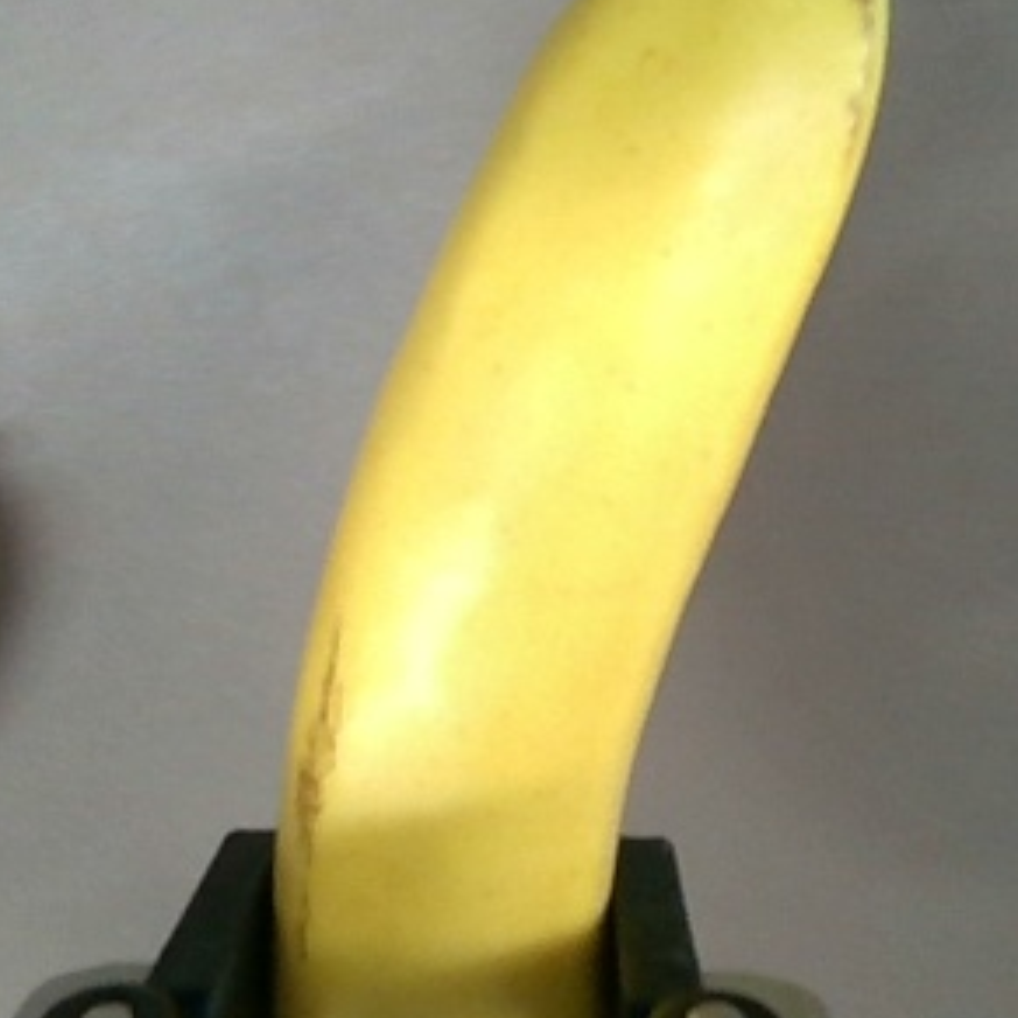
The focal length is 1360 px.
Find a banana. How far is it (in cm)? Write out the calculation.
Pixel: (582, 376)
Edge pixels: (347, 496), (689, 584)
Size in pixels = sqrt((689 - 347)**2 + (584 - 496)**2) = 353 px
Real size ~ 3.5 cm
Distance from the camera = focal length * real size / size in pixels = 1360 * 3.5 / 353 = 13.5 cm
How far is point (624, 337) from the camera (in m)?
0.126
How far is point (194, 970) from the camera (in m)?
0.128
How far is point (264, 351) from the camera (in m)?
0.267
